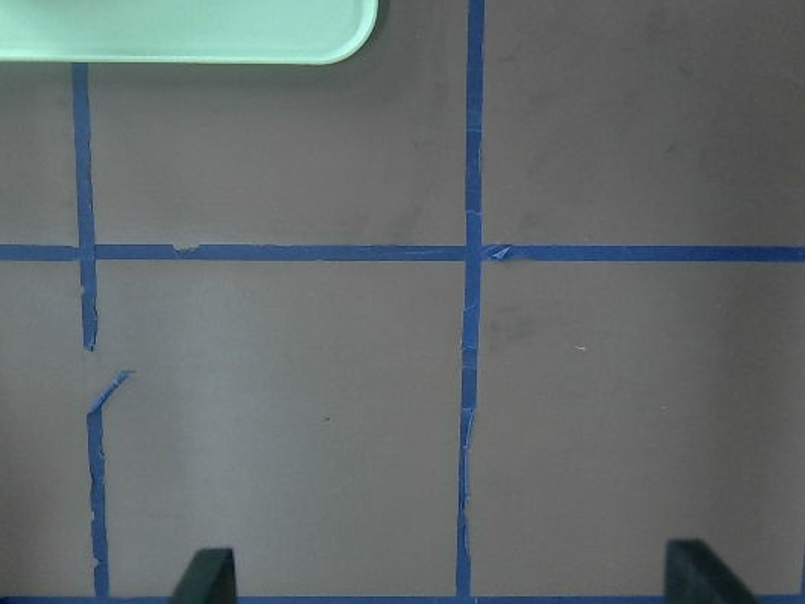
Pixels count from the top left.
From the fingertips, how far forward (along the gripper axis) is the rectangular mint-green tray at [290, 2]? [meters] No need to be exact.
Around 0.28 m to go.
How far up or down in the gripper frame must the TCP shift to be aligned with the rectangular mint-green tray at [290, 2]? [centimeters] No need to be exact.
It's 21 cm up in the gripper's frame.
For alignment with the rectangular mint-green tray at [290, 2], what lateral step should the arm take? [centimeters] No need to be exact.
Close to 8 cm left.
